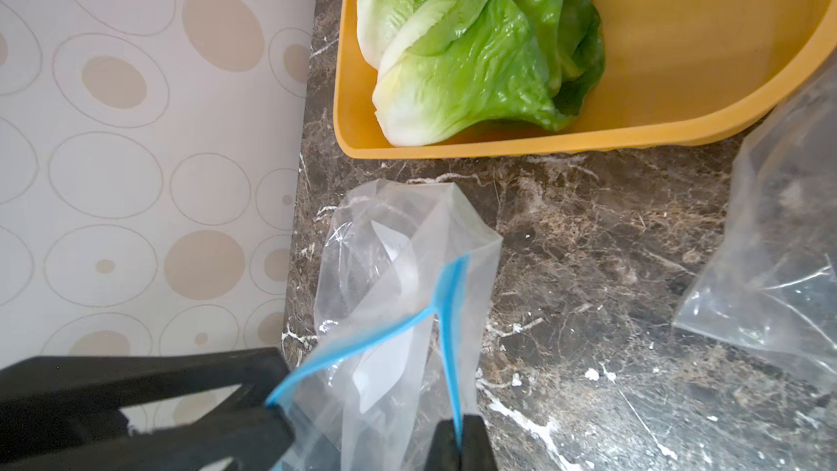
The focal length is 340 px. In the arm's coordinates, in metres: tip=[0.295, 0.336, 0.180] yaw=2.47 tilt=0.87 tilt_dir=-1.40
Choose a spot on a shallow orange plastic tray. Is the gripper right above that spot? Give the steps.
Shallow orange plastic tray: at (725, 22)
Spot straight below the gripper: (632, 343)
Gap right in the image ~ 0.056 m
Gap up in the image ~ 0.174 m
Image right, in the arm's axes = (cos(yaw), sin(yaw)) = (cos(2.47), sin(2.47)) = (-0.783, 0.622)
Image up, in the arm's axes = (-sin(yaw), cos(yaw)) = (-0.622, -0.783)
Move = gap right * image right + gap up * image up = 0.056 * (-0.783, 0.622) + 0.174 * (-0.622, -0.783) = (-0.152, -0.101) m
New position = tip + move = (0.295, 0.336) + (-0.152, -0.101) = (0.143, 0.235) m
Distance to move = sqrt((-0.152)**2 + (-0.101)**2) = 0.182 m
Lined up (within 0.02 m)? 0.182 >= 0.02, so no
